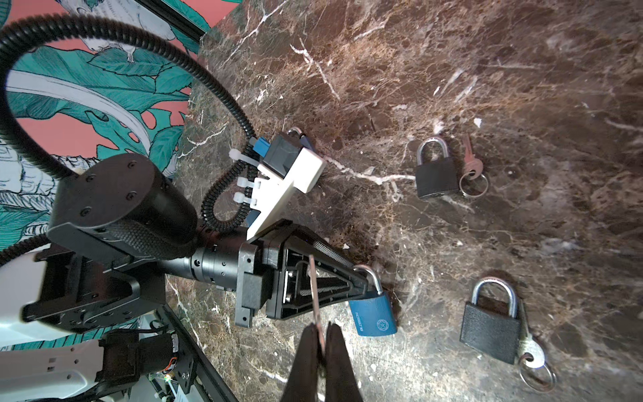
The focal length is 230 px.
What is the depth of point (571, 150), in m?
0.15
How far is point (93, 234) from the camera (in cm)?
14.0
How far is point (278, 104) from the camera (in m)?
0.38
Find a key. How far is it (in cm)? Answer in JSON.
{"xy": [474, 166], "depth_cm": 18.3}
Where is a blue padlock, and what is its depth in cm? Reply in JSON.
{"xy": [373, 319], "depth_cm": 20.3}
